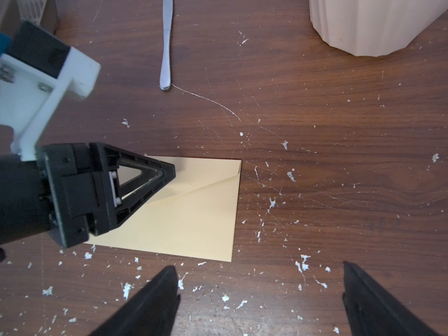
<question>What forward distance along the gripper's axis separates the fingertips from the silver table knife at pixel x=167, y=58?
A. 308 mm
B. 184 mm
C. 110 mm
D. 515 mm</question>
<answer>A</answer>
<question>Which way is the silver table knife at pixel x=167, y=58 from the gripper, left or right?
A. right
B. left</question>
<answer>B</answer>
